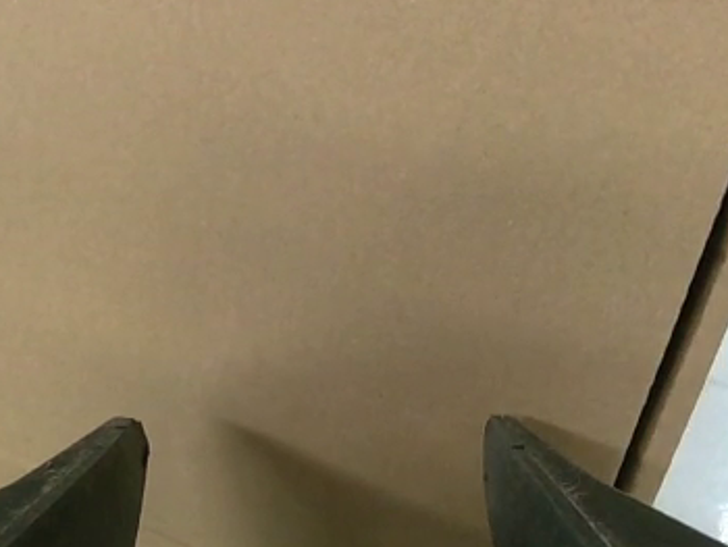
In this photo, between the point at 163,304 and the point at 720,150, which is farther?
the point at 163,304

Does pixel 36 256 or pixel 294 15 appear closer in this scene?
pixel 294 15

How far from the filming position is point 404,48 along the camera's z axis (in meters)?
0.152

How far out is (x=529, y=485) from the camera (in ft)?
0.372

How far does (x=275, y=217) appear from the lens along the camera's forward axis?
162 millimetres

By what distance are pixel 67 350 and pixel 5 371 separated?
0.061 ft

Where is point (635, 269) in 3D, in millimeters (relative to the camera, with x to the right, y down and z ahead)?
(46, -1, 141)

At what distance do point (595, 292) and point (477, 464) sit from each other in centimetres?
3.9

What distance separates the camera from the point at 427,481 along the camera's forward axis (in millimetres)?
156

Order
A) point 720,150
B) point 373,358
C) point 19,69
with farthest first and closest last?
point 19,69 > point 373,358 > point 720,150

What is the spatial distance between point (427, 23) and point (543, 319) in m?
0.057

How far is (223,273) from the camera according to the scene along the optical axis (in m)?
0.166

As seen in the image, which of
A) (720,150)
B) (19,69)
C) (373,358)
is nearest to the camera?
(720,150)

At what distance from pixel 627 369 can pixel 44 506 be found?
0.097 meters

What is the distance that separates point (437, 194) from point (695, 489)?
0.348 feet

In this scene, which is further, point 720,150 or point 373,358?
point 373,358

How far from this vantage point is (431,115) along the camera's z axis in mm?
151

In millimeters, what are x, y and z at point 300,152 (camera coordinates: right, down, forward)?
(-12, -23, 159)

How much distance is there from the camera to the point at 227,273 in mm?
166

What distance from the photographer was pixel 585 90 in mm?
141

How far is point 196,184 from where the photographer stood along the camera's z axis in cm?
16.7

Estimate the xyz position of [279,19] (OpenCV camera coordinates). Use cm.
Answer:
(-1.6, -4.8, 15.9)

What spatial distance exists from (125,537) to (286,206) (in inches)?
2.69
